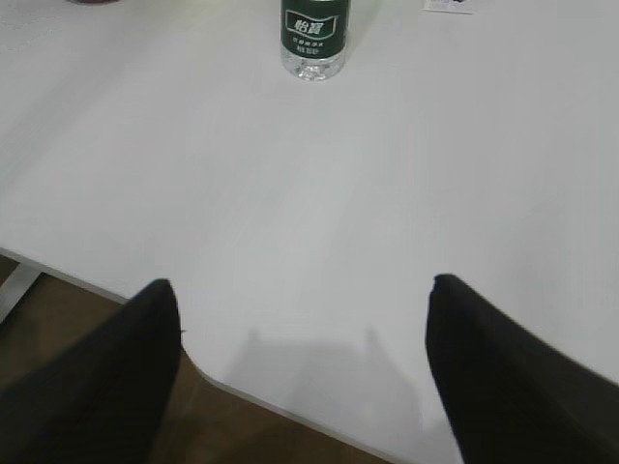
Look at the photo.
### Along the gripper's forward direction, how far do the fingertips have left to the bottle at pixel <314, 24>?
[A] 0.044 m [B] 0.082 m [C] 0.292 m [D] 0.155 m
C

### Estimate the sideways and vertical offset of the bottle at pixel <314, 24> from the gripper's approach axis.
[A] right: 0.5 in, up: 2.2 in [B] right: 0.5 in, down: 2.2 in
A

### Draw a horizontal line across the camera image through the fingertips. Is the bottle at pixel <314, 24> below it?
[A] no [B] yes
A

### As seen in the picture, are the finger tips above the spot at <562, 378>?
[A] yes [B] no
A

